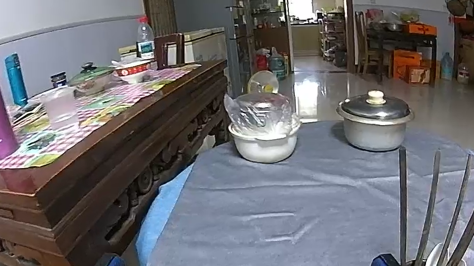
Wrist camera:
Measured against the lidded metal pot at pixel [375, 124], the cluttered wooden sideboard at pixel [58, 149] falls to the left in the image.
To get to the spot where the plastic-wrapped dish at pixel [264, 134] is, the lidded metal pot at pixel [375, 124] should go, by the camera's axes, 28 cm to the left, 3 cm down and 0 cm forward.
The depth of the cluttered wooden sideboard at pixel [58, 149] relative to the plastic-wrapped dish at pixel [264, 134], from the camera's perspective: closer.
